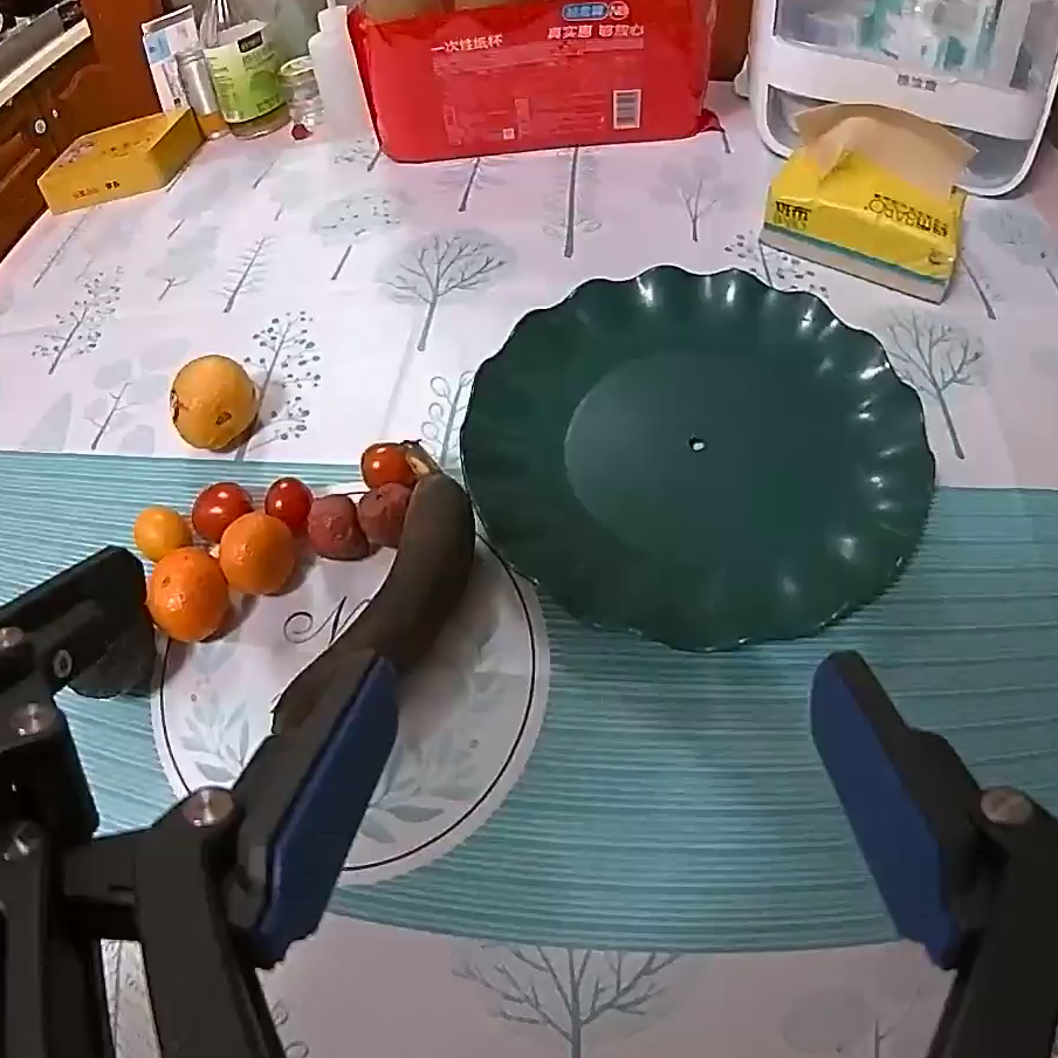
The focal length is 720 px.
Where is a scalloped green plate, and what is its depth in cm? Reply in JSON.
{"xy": [702, 461], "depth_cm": 35.5}
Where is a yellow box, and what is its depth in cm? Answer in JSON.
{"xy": [104, 165], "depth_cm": 54.3}
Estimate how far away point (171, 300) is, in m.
0.461
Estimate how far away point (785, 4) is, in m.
0.436
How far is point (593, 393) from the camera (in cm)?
38.4
